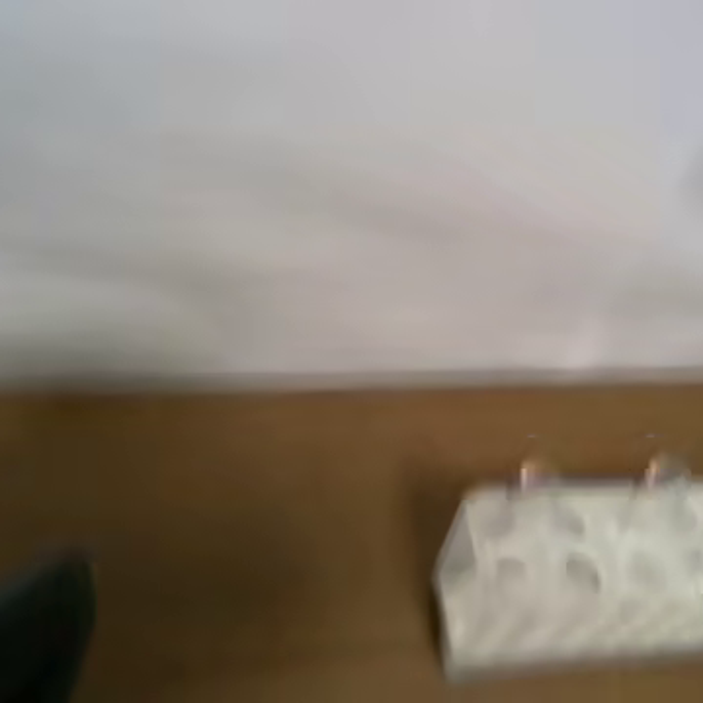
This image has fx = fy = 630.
> Fingertips: closer than 0.1 m to the white perforated plastic test-tube rack at [577, 565]? Return a boolean.
false
